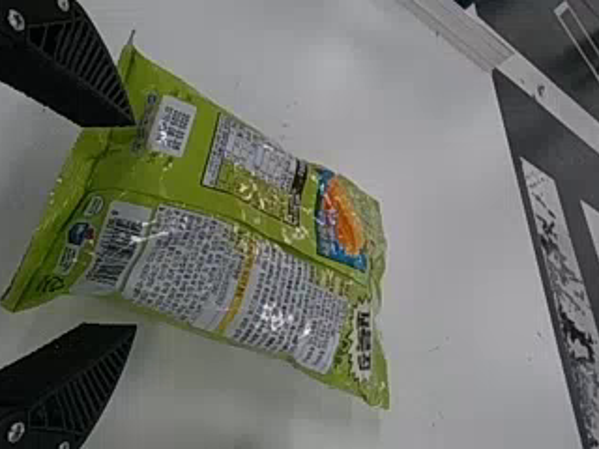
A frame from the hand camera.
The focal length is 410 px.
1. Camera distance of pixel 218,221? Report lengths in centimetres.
About 21.0 centimetres
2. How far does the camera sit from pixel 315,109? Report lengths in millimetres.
About 390 millimetres
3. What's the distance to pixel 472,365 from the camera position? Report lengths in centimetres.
About 37.7 centimetres
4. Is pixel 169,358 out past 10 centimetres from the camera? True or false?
True
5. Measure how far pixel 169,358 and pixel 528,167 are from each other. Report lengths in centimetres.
About 293.4 centimetres
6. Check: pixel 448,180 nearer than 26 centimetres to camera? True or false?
False
